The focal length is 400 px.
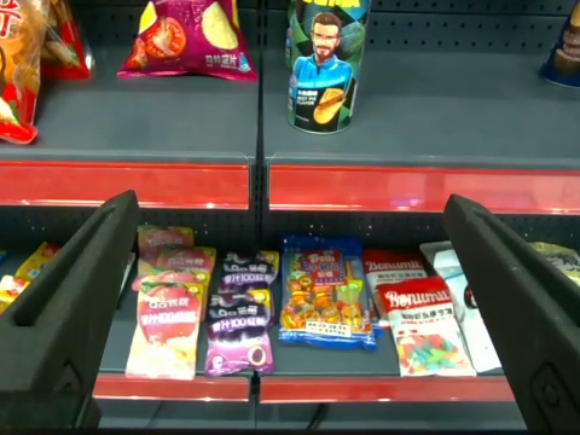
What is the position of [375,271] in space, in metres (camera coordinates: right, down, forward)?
(0.163, 0.103, 0.763)

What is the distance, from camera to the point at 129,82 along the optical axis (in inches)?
18.36

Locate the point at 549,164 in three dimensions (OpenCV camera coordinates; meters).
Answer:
(0.232, -0.047, 0.367)

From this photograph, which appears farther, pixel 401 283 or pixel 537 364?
pixel 401 283

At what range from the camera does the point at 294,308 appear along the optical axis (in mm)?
674

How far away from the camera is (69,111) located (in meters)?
0.398

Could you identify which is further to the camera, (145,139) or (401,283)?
(401,283)

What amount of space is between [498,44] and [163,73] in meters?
0.474

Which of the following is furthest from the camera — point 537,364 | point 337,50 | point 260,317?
point 260,317

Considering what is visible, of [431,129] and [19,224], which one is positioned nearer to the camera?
[431,129]

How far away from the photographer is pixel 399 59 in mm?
565

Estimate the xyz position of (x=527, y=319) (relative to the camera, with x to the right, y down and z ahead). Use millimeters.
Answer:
(54, 23, 92)

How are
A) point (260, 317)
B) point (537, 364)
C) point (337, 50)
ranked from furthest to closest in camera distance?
point (260, 317)
point (337, 50)
point (537, 364)

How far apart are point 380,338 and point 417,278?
0.143 metres

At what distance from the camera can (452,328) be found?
0.682 m

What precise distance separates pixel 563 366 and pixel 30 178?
387 mm

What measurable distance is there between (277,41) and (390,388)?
0.568 metres

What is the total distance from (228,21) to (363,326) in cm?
50.1

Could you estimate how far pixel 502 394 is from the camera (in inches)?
26.74

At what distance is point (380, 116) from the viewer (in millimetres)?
426

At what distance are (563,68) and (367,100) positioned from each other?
264mm

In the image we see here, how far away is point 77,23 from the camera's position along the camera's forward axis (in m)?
0.475

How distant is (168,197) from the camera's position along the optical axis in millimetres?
342
